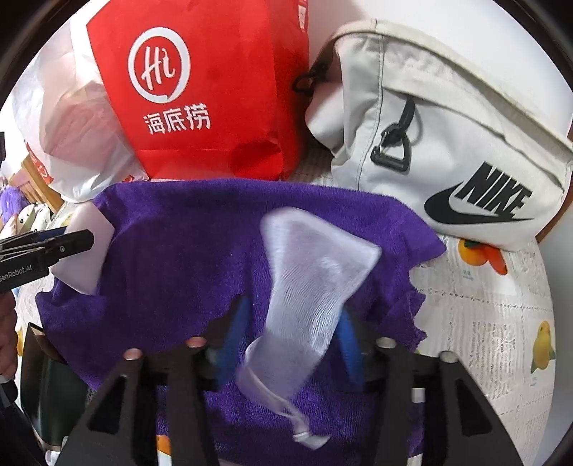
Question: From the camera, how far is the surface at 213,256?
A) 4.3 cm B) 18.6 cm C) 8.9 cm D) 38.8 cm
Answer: B

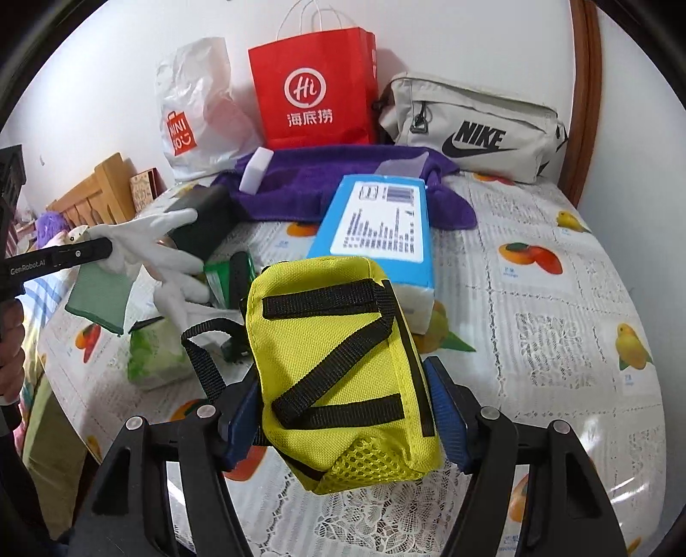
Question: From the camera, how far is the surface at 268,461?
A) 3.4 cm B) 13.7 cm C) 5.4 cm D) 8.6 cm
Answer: B

